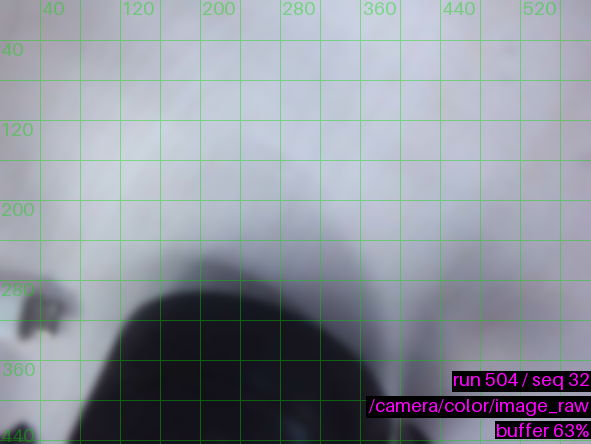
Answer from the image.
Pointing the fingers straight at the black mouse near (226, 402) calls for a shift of 0.4 centimetres to the right and 1.8 centimetres up.
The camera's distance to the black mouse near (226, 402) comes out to 7.9 centimetres.
